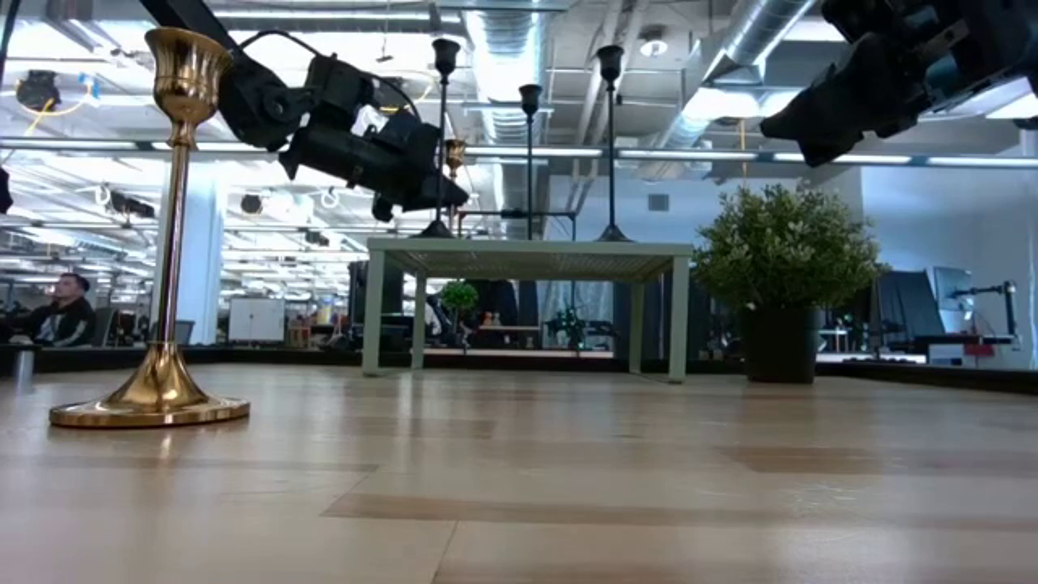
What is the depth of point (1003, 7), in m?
0.273
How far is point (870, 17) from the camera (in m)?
0.365
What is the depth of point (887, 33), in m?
0.362
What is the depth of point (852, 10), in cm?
37.3
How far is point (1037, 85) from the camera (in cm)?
37.9
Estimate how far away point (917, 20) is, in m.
0.339
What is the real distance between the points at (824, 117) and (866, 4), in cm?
8.7
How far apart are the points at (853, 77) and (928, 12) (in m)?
0.059
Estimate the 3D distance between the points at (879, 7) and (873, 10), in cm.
0.5
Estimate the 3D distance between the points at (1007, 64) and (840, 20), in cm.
13.9
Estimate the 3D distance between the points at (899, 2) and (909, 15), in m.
0.011
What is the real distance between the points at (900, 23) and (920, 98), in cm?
5.5
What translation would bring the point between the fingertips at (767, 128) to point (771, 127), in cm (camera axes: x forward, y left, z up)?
-0.4, 0.0, 0.0
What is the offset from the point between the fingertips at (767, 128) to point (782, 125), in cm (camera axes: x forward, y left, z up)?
-0.6, -0.7, 0.0
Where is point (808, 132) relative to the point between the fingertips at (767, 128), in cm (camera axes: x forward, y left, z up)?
-1.0, -2.3, -0.5
